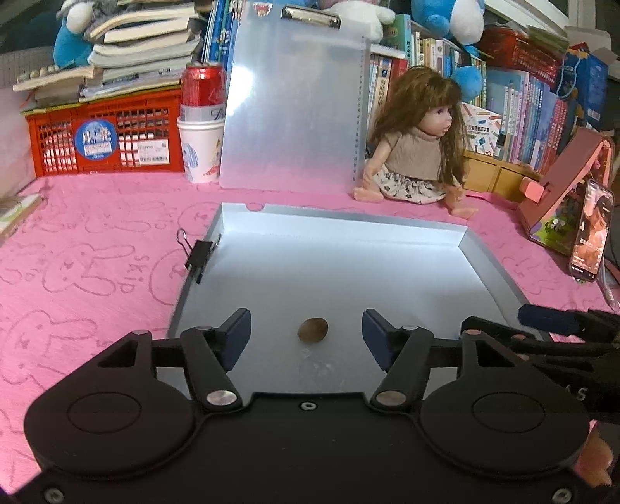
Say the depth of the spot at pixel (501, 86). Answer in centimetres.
Roughly 46.1 cm from the viewpoint.

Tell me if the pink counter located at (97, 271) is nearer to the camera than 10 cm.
No

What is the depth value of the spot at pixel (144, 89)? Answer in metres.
About 0.361 m from the camera.

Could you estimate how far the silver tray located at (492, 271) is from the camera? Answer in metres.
About 0.278 m from the camera.

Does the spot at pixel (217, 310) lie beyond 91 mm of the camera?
Yes

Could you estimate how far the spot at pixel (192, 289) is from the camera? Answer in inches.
8.3 in.

